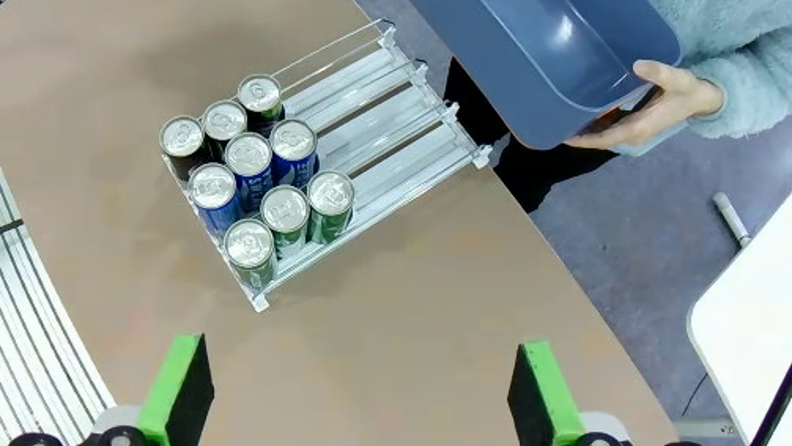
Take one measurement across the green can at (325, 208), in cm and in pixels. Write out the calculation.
True span ≈ 4.3 cm
Opposite edges: (310, 208), (351, 208)
Span in the image = 351 − 310 = 41 px
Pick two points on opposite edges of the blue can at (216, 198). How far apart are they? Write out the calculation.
True span ≈ 4.7 cm
Opposite edges: (197, 208), (237, 189)
Span in the image = √((237 − 197)² + (208 − 189)²) = 44 px
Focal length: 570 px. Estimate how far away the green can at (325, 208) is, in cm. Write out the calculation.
Depth = focal length × true span ÷ span in the image = 570 × 4.3 ÷ 41 = 59.8 cm
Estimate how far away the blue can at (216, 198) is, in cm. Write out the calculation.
Depth = focal length × true span ÷ span in the image = 570 × 4.7 ÷ 44 = 60.9 cm
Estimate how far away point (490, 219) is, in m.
0.759
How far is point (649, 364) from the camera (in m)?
1.656
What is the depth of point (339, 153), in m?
0.768
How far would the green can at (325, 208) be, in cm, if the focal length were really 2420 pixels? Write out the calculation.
Depth = focal length × true span ÷ span in the image = 2420 × 4.3 ÷ 41 = 253.8 cm
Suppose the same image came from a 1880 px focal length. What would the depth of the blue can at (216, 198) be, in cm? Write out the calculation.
Depth = focal length × true span ÷ span in the image = 1880 × 4.7 ÷ 44 = 200.8 cm
